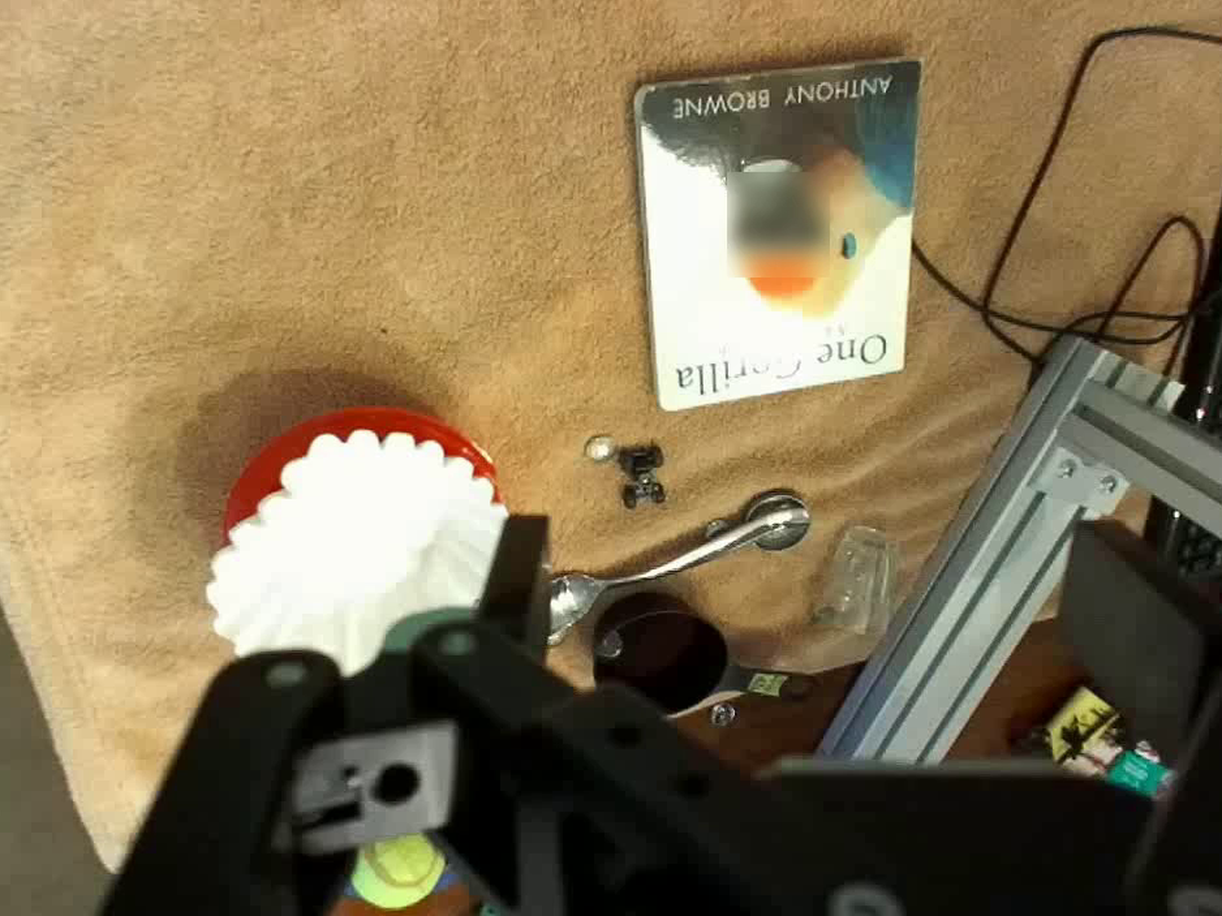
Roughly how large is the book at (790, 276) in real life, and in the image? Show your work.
True size ≈ 18.2 cm
Endpoints: (775, 72), (799, 387)
Size in the image = √((799 − 775)² + (387 − 72)²) = 316 px
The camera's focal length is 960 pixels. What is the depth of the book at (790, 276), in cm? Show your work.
Distance = focal length × true size ÷ size in the image = 960 × 18.2 ÷ 316 = 55.3 cm
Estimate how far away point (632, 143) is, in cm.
50.5
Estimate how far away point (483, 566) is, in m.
0.52
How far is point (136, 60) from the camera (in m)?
0.43
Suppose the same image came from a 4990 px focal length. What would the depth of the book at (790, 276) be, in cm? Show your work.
Distance = focal length × true size ÷ size in the image = 4990 × 18.2 ÷ 316 = 287.4 cm
